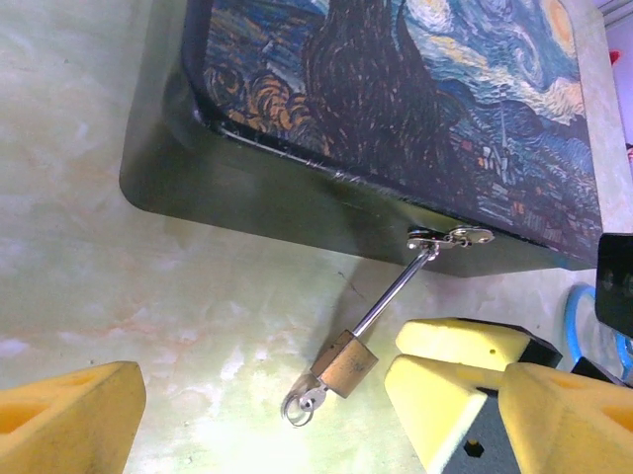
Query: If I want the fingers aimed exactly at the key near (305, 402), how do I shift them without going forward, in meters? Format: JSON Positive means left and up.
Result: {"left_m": 0.008, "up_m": -0.088}
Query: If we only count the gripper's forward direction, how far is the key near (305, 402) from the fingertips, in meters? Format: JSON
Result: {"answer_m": 0.055}
